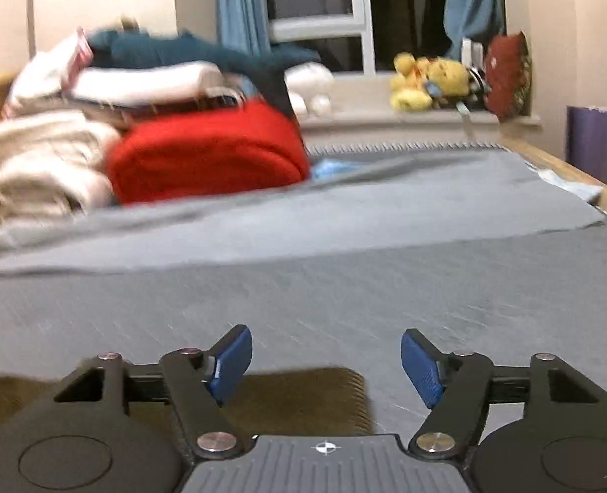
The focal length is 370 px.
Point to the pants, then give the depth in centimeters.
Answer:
[301, 396], 34.7 centimeters

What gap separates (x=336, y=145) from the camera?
1466mm

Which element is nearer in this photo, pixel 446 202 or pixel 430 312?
pixel 430 312

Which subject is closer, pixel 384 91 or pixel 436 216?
pixel 436 216

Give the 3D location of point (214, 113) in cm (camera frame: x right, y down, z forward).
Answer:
(-25.9, -38.1, 100.2)

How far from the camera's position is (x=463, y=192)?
902mm

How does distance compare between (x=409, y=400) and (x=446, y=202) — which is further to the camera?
(x=446, y=202)

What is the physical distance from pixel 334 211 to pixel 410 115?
76.8 centimetres

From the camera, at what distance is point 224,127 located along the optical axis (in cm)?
94.1

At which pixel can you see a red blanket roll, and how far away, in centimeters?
(207,158), 94.9 centimeters

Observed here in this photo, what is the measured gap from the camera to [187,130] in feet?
3.05

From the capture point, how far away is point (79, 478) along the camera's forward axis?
0.141ft

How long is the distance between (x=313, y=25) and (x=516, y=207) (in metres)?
1.79

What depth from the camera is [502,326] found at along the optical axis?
0.46 m

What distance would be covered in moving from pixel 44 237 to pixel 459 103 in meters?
1.62

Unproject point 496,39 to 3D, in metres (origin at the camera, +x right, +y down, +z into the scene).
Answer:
(0.831, -0.919, 1.291)

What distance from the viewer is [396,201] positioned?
2.882 ft

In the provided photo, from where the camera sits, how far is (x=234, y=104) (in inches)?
40.93

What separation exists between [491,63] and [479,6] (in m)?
0.57
